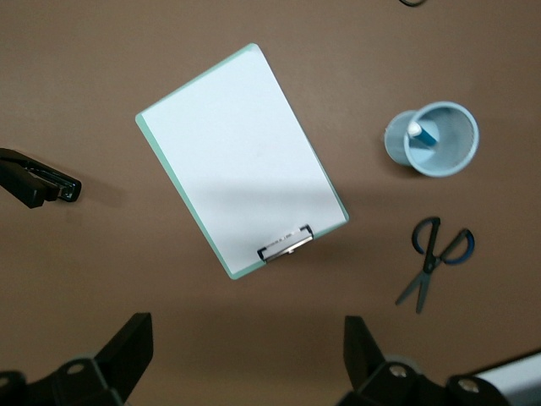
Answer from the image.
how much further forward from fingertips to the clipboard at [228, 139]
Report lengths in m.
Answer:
about 0.365 m
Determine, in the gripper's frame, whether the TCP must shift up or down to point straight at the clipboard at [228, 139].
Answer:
up
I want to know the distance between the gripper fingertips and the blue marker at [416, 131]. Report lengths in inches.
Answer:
about 12.2 in
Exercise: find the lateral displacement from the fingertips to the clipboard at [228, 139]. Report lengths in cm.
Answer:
left 5.4 cm
